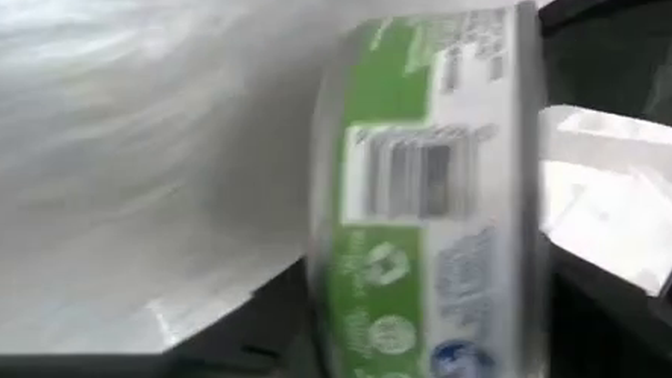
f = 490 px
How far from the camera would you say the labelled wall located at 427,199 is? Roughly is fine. about 7 centimeters
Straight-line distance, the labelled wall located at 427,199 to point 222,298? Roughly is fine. about 7 centimeters
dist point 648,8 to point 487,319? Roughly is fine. about 10 centimeters
